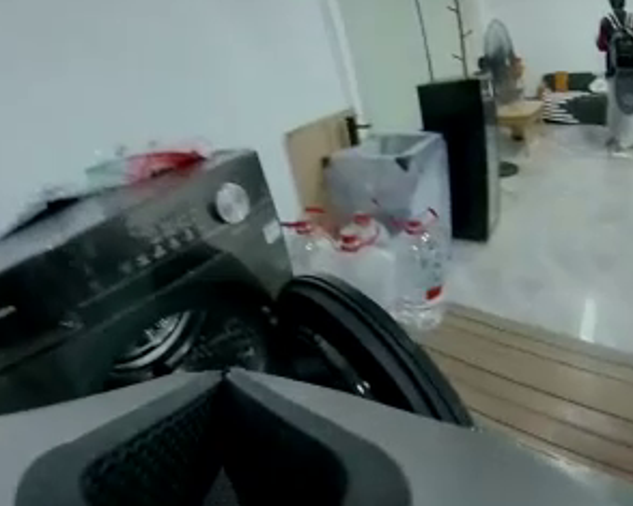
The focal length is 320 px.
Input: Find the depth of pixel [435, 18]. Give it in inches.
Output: 112.0 inches.
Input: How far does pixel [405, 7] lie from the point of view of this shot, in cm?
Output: 241.2 centimetres.
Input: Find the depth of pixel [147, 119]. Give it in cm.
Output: 98.5 centimetres.
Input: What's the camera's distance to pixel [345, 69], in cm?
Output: 172.0 centimetres.
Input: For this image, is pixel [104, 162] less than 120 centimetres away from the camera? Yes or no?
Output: Yes.
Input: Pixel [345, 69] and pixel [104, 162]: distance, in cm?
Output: 160.1 centimetres.
